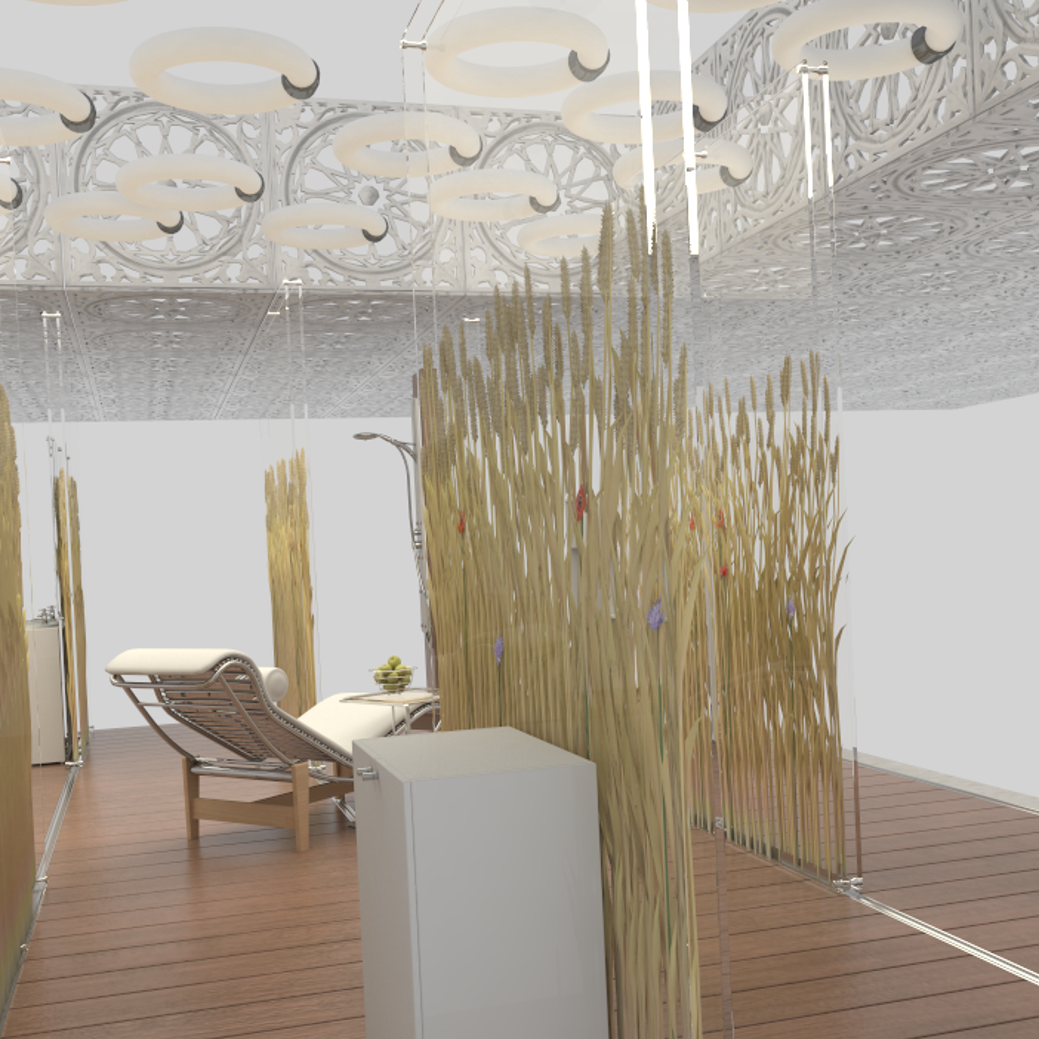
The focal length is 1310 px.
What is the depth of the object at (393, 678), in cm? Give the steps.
Endpoints: (373, 676), (412, 676)
Physical size ≈ 16.4 cm
Size in the image = 412 − 373 = 39 px
Depth = focal length × physical size / size in the image = 1310 × 16.4 / 39 = 550.9 cm
